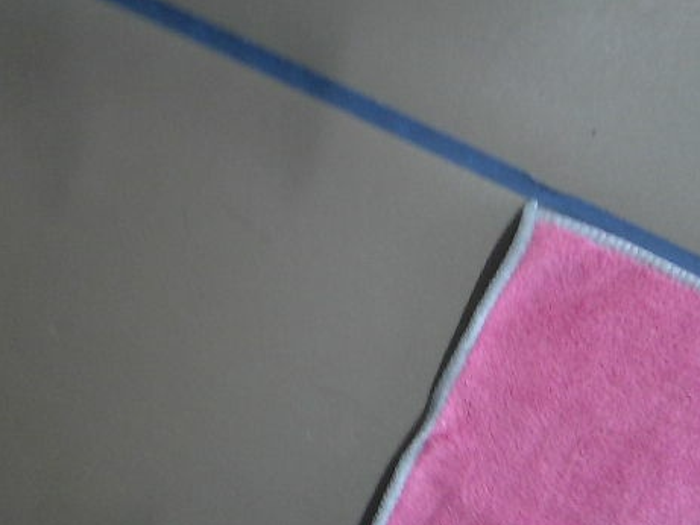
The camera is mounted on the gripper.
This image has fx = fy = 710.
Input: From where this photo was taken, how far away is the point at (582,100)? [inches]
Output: About 11.7 in from the camera.
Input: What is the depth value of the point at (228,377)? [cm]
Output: I'd say 28.9 cm.
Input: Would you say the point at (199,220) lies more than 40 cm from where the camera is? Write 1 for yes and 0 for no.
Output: 0
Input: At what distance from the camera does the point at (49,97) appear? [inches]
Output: I'd estimate 10.5 in.
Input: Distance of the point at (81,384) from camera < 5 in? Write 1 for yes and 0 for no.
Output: 0
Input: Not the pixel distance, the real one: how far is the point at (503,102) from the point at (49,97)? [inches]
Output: About 7.1 in apart.
